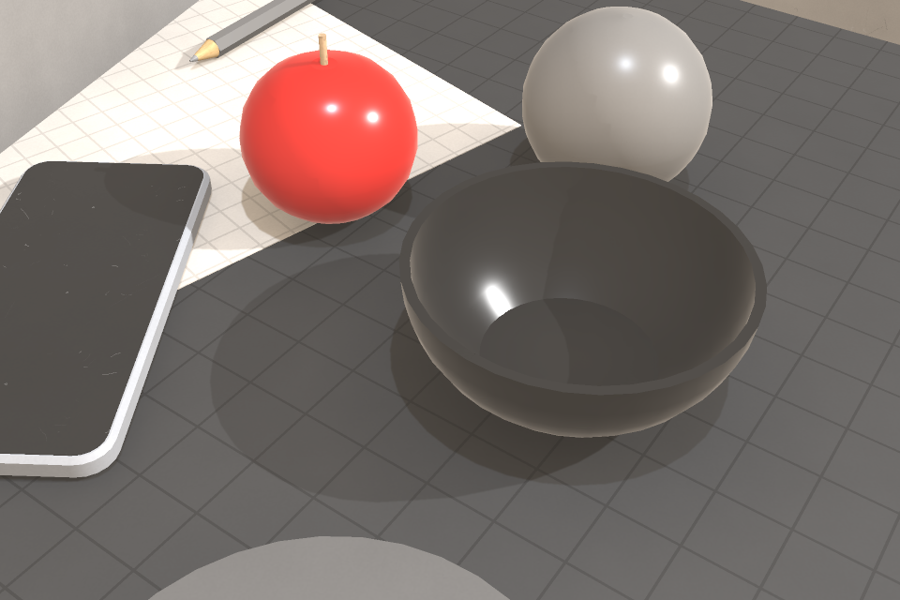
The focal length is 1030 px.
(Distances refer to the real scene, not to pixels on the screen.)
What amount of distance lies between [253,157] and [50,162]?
0.09m

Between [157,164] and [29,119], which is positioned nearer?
[157,164]

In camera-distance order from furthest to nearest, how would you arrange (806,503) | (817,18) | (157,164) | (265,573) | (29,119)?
(817,18)
(29,119)
(157,164)
(806,503)
(265,573)

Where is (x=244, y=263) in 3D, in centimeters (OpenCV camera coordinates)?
(-7.0, -1.2, 34.7)

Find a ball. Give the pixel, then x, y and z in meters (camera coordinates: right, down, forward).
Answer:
[618, 94], at (0.054, -0.067, 0.332)

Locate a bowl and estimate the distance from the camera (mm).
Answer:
(580, 295), 329 mm

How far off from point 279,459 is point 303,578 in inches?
2.39

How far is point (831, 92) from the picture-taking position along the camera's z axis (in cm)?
44.1

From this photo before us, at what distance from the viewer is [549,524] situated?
0.880ft

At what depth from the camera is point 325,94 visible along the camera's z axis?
327mm

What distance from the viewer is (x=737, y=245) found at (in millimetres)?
295

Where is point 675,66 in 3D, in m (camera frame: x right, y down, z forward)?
(0.074, -0.077, 0.336)

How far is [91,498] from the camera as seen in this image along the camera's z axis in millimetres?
272

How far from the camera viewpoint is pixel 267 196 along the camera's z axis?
1.135 feet

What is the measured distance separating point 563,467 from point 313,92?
0.467ft

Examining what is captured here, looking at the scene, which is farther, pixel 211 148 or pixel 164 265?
pixel 211 148

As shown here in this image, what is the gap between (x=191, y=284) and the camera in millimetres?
339

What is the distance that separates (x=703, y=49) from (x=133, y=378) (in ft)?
0.99

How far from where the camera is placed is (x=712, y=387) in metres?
0.26
